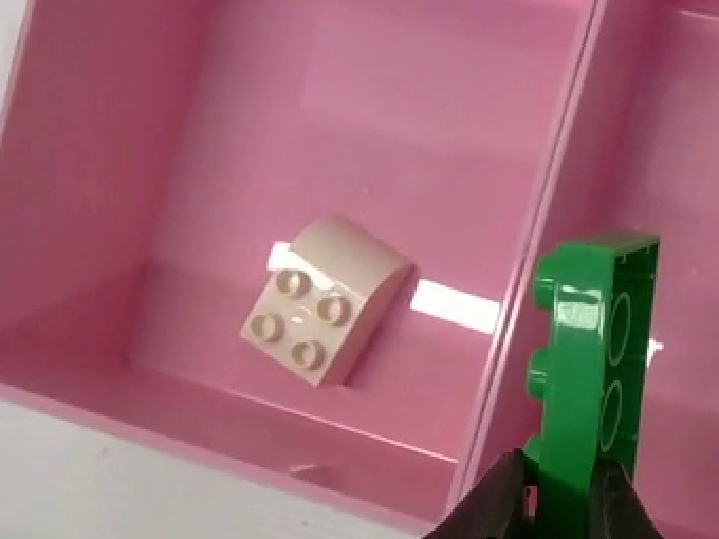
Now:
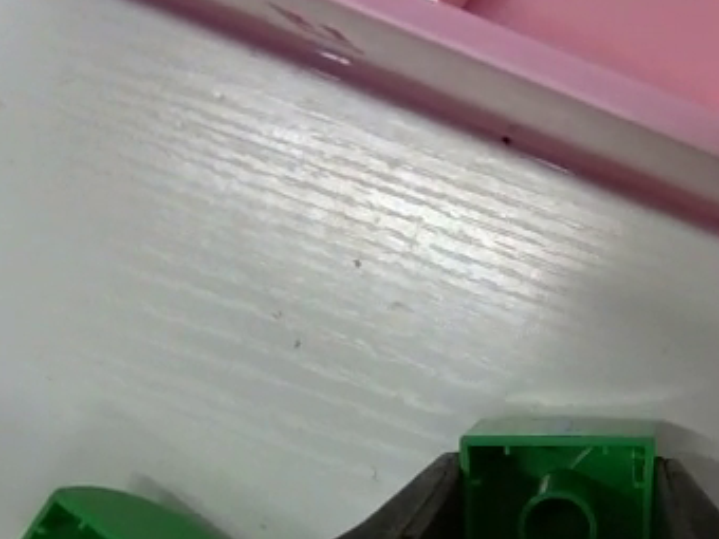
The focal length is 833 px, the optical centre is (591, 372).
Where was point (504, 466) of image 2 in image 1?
moved
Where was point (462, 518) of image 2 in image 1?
on the gripper
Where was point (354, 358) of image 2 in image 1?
out of view
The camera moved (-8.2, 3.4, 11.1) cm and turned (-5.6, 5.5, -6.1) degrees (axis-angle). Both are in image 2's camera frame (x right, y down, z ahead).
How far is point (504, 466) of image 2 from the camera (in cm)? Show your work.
In image 1: it moved, so can't triangulate
Depth by eye: about 14.3 cm
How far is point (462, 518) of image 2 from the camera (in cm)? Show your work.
In image 1: it moves with the camera, so can't triangulate
Depth by eye: about 13.4 cm
